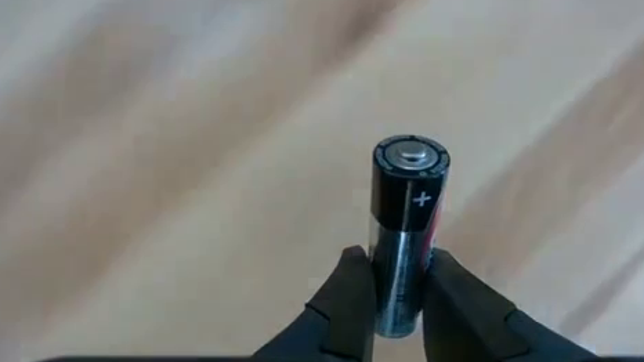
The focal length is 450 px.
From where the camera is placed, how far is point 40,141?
0.18 m

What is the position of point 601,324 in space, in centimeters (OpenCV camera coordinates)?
(15.7, 8.0, 23.5)

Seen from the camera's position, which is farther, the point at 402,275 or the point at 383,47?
the point at 383,47

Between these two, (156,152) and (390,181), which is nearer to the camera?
(390,181)

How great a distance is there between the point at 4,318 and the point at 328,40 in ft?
0.58

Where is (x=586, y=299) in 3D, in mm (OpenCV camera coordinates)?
(145, 65, 231)

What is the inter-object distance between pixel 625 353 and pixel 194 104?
0.27m

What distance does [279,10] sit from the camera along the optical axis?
0.19 m

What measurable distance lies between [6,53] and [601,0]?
0.837ft

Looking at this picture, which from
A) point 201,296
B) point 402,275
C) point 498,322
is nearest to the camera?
point 498,322

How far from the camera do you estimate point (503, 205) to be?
0.21m

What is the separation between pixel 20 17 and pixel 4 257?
0.308 feet

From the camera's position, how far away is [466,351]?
68 millimetres

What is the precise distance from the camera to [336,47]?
193 mm

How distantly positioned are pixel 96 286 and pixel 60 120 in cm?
7.0

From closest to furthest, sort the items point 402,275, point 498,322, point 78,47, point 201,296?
1. point 498,322
2. point 402,275
3. point 78,47
4. point 201,296

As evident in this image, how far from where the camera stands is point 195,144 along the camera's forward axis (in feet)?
0.63

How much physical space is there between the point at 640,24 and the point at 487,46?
0.08 meters

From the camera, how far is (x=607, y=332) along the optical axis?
23.7 cm

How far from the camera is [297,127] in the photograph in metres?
0.20

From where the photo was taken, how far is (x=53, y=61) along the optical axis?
17.9 cm

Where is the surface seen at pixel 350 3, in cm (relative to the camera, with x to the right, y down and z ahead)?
(1.2, -7.4, 19.1)
